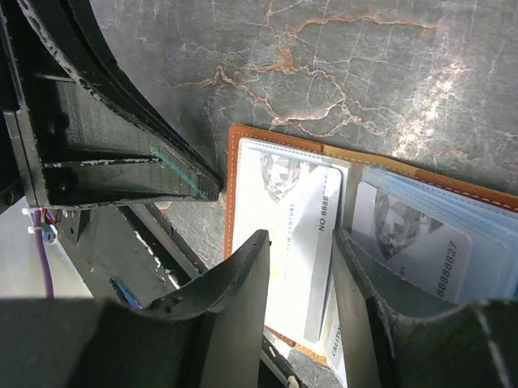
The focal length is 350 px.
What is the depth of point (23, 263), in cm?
47.6
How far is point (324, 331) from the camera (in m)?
0.16
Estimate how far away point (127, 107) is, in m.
0.16
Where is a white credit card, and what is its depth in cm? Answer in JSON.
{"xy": [421, 247], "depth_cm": 12.4}
